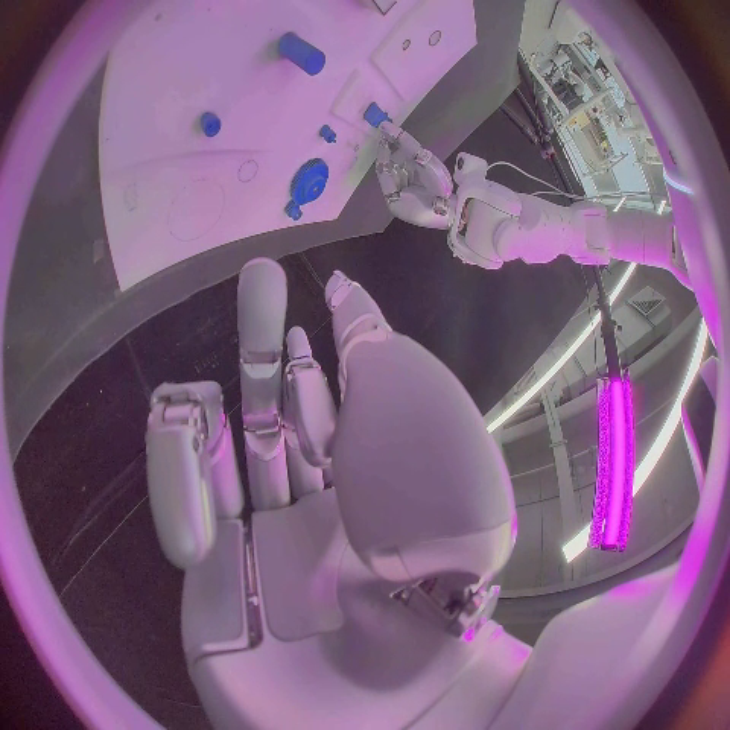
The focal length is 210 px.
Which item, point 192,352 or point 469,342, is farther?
point 469,342

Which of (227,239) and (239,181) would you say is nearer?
(239,181)

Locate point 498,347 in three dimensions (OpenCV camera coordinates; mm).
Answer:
(708, -68, 890)

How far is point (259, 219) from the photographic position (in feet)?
0.791

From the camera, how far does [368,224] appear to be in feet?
1.929

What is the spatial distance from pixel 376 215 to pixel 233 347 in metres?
0.622

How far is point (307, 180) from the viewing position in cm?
22.7

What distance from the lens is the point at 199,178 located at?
12.6 centimetres

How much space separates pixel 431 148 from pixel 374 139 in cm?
25.0

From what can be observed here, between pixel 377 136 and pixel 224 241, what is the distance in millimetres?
267

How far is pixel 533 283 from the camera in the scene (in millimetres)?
724

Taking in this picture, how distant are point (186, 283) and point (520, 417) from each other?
3.205 m

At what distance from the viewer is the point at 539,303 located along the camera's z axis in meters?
0.746

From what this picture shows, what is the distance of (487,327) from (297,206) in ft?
3.090

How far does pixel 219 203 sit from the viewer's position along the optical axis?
168mm

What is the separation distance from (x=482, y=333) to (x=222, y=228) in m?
1.037

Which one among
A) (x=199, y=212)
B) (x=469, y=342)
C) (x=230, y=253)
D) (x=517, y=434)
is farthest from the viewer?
(x=517, y=434)

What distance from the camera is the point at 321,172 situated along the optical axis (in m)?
0.232

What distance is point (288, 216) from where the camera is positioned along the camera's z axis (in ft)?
0.938

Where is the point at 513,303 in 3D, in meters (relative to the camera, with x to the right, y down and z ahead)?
(0.738, -0.231, 0.790)

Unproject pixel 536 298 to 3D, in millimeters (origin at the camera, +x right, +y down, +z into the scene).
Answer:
(858, -252, 744)

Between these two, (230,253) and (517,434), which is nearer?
(230,253)

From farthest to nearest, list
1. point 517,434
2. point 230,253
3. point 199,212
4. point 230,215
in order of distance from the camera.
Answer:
1. point 517,434
2. point 230,253
3. point 230,215
4. point 199,212
